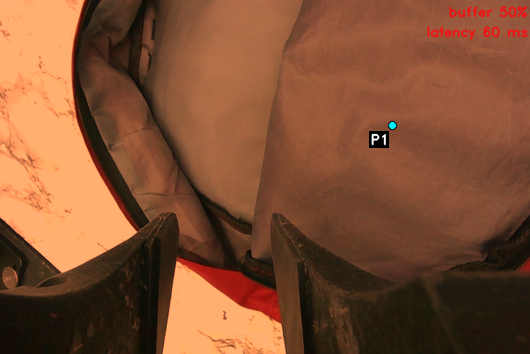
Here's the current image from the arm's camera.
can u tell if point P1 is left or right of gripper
right
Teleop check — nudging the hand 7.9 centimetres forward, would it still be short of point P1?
no
